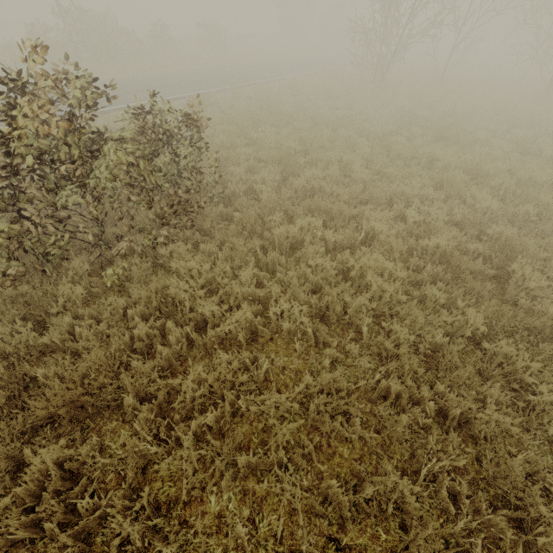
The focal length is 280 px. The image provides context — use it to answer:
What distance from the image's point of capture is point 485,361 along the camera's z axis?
11.8ft

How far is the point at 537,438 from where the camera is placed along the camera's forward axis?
10.4ft

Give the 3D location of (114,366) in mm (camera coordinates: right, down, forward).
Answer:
(-1990, 1109, 3396)

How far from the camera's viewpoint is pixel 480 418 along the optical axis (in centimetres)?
319

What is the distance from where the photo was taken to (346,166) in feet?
26.8

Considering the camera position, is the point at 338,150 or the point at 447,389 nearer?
the point at 447,389

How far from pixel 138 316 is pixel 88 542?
2432mm

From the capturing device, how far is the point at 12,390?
120 inches

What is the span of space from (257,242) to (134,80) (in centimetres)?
1774

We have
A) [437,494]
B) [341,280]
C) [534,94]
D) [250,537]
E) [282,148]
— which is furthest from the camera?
[534,94]

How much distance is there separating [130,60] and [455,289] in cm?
2900

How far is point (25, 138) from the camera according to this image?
3.05 m

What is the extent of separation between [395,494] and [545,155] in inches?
474

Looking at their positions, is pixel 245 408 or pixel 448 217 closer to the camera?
pixel 245 408

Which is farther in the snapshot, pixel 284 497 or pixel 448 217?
pixel 448 217

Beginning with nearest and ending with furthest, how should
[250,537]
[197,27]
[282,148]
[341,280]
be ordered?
[250,537], [341,280], [282,148], [197,27]

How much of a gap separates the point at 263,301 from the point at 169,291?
1.45 meters

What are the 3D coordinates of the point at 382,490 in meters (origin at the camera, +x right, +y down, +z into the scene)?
(0.96, 1.93, 2.50)

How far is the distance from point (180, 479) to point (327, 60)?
114ft

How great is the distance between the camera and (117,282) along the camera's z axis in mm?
4391

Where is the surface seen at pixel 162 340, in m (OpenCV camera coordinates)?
(-1.64, 0.92, 3.99)

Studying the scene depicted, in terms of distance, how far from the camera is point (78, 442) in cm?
283
